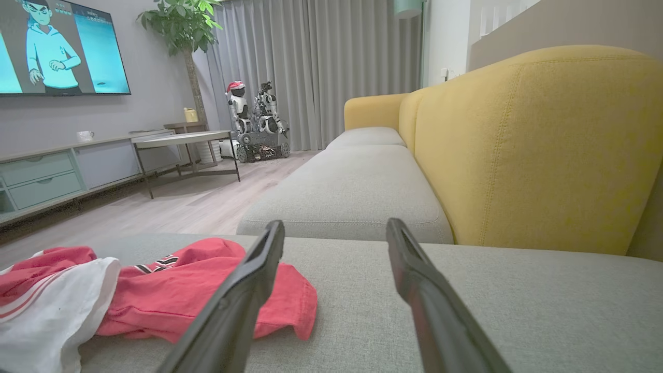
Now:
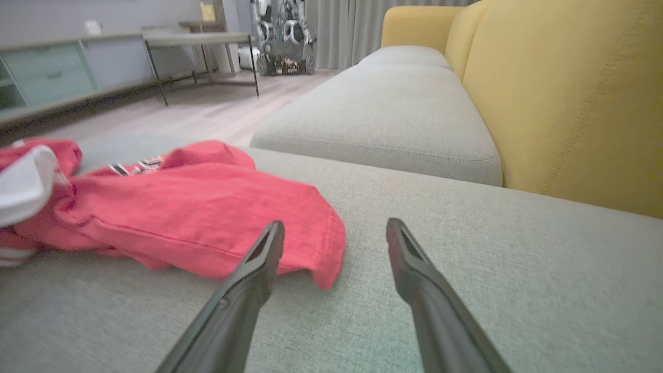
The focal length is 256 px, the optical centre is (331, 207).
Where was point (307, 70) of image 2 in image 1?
[283, 154]
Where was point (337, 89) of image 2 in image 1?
[309, 175]
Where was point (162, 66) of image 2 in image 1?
[148, 164]
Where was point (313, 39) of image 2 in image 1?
[286, 129]
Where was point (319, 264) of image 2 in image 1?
[298, 321]
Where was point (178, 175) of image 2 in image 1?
[192, 268]
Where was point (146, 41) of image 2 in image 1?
[134, 144]
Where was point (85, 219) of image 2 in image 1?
[124, 310]
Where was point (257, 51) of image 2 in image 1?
[237, 142]
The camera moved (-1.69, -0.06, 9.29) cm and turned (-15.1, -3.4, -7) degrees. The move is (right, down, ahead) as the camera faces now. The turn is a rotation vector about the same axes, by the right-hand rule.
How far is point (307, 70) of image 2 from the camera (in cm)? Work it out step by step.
Same point in image 1: (283, 154)
Lens distortion: small
Without the rotation = (283, 154) rotated by (15.1, 3.4, 7) degrees = (306, 73)
Shift in y = 73 - 70 = 3 px, too small to triangulate
Depth: about 303.5 cm
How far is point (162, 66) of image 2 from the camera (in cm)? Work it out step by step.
Same point in image 1: (148, 164)
Lens distortion: small
Without the rotation = (148, 164) rotated by (15.1, 3.4, 7) degrees = (165, 70)
Shift in y = 70 - 66 = 4 px, too small to triangulate
Depth: about 218.0 cm
